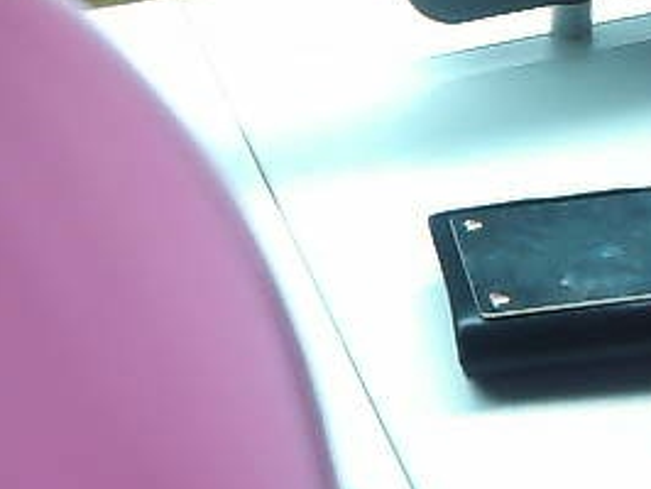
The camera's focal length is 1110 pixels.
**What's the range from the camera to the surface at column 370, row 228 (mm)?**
468 mm

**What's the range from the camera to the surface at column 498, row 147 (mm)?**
517 mm

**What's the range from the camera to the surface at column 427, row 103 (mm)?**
567 mm

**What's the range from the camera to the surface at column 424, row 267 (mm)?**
439 mm

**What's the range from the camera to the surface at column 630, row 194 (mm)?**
412 mm

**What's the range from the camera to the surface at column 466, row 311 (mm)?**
369 mm

